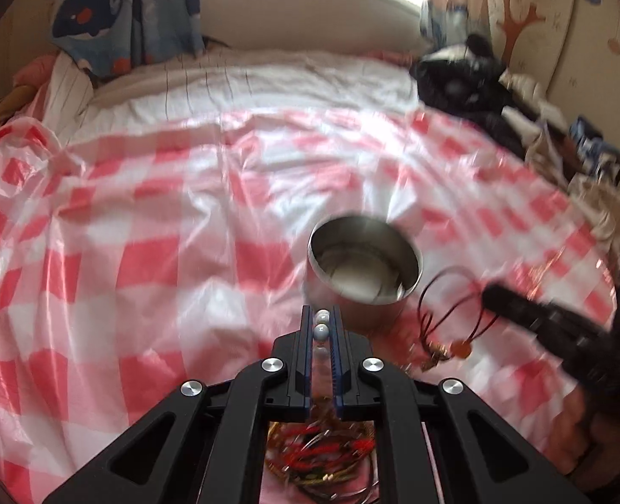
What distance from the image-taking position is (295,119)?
44.7cm

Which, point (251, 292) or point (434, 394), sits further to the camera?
point (251, 292)

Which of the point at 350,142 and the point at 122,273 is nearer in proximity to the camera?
the point at 122,273

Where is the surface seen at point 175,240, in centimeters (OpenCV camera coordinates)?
(-12.2, -1.0, 21.5)

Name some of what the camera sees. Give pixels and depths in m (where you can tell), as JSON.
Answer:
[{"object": "red-and-white checked sheet", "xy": [120, 269], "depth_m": 0.181}, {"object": "red cord", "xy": [444, 298]}, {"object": "steel tin", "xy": [364, 271], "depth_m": 0.244}]

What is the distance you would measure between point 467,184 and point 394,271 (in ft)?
0.871

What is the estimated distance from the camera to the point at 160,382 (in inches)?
5.51

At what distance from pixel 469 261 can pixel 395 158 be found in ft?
0.729

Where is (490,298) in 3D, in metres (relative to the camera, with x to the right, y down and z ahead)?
(0.107, 0.029, 0.128)

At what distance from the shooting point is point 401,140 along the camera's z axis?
450 mm

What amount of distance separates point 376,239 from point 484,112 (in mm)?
681

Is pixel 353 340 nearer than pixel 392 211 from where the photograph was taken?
Yes

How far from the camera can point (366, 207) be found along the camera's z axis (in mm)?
307

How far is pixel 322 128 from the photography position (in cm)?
44.8

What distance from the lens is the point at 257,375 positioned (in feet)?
0.243

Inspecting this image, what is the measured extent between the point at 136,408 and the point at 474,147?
26.97 inches

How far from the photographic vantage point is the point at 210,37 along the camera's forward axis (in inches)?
26.53

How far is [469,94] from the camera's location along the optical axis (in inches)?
23.35
